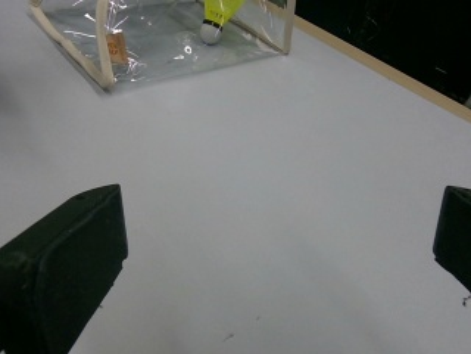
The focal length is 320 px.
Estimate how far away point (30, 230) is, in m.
0.063
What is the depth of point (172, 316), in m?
0.172
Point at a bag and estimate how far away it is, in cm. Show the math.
Pixel: (137, 40)
Endpoints: (61, 44), (289, 44)
Size in the image = 289 - 61 = 228 px
Physical size ~ 26.9 cm
Depth = focal length * physical size / size in the image = 320 * 26.9 / 228 = 37.8 cm
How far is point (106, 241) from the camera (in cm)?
7.6
